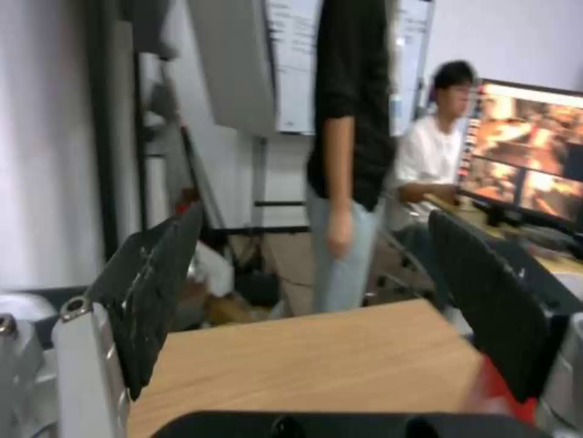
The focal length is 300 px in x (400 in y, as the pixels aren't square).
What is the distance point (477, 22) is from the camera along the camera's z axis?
2.88 m

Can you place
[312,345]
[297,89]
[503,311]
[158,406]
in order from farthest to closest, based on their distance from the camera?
[297,89], [312,345], [158,406], [503,311]

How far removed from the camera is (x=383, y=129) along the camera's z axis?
1.01m

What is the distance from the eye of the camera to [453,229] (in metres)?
0.11

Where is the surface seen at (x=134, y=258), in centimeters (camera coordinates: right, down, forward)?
(-4.8, 0.9, 9.0)

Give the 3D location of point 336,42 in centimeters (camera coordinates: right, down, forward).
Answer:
(14.3, -40.9, 91.0)

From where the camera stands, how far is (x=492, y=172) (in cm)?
141.3

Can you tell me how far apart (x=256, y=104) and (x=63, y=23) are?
1.11 m

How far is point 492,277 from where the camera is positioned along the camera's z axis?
3.52 inches

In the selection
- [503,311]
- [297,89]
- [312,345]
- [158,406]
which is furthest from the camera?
[297,89]

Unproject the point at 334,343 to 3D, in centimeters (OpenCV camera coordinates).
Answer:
(9.4, 19.6, 63.1)

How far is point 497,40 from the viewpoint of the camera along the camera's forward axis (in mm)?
2952

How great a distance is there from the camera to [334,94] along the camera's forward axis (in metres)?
0.92

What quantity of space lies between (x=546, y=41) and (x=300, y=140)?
2631 mm

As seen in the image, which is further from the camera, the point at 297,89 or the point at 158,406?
the point at 297,89

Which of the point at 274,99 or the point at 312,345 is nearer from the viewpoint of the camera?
the point at 312,345

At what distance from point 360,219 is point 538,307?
3.309ft

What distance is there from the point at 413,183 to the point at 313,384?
1.60 m

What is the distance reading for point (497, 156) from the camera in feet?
4.58

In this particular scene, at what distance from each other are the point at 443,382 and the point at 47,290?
743 mm

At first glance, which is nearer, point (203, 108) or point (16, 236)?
point (16, 236)

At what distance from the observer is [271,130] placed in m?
1.65

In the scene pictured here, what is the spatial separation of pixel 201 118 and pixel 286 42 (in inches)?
36.48
